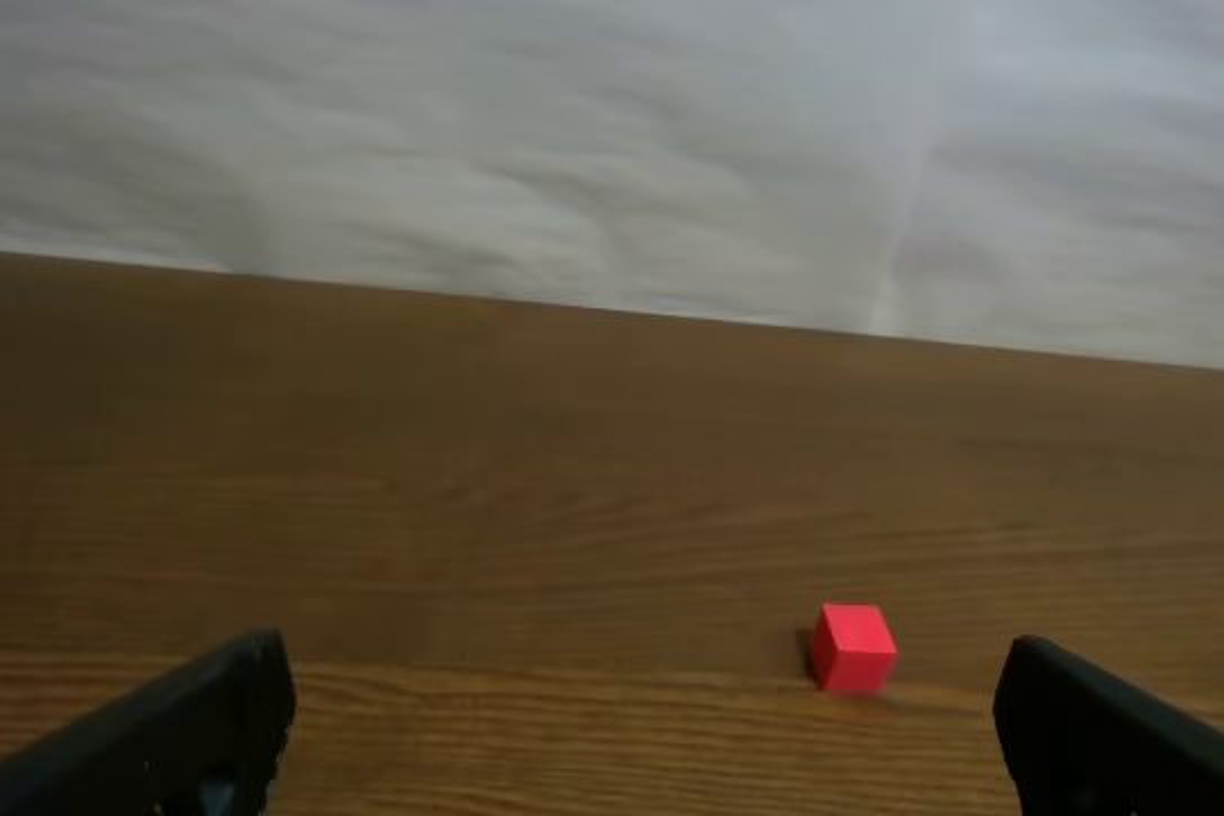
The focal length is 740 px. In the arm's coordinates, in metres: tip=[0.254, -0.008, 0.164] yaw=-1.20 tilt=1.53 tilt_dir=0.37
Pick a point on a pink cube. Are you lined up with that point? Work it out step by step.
Pink cube: pixel (851, 647)
Going straight down, the gripper lands: below the image
Offset right in the image: about 0.099 m
Offset up in the image: about 0.157 m
Image right, in the arm's axes = (cos(yaw), sin(yaw)) = (cos(-1.20), sin(-1.20)) = (0.362, -0.932)
Image up, in the arm's axes = (-sin(yaw), cos(yaw)) = (0.932, 0.362)
Move = offset right * image right + offset up * image up = 0.099 * (0.362, -0.932) + 0.157 * (0.932, 0.362) = (0.182, -0.035) m
New position = tip + move = (0.254, -0.008) + (0.182, -0.035) = (0.436, -0.043) m
Length of the move = sqrt(0.182^2 + (-0.035)^2) = 0.185 m
Lined up (within 0.02 m)? 0.185 >= 0.02, so no
